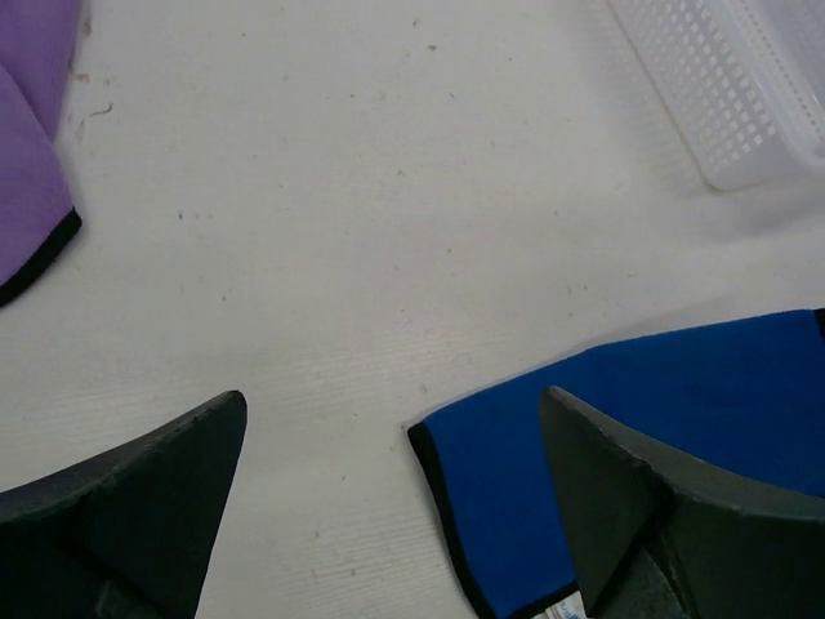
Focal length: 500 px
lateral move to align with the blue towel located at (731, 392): right 21.4 cm
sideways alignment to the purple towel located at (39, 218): left 22.0 cm
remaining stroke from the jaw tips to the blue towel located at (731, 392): 9.8 cm
